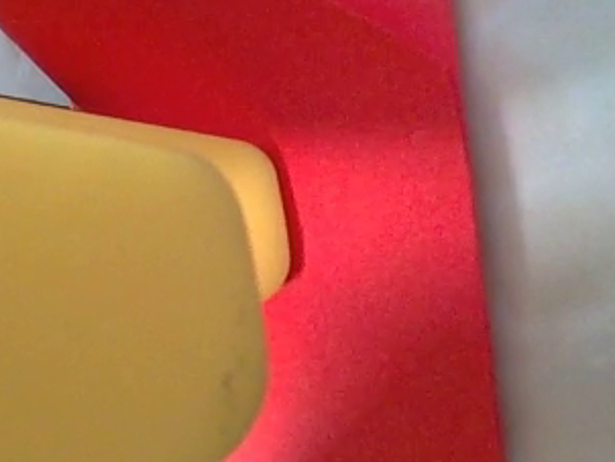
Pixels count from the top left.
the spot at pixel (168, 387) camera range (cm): 4
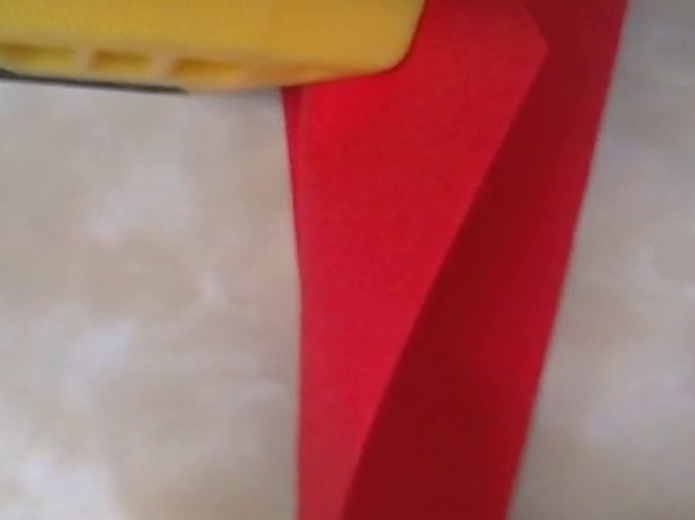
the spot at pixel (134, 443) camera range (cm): 14
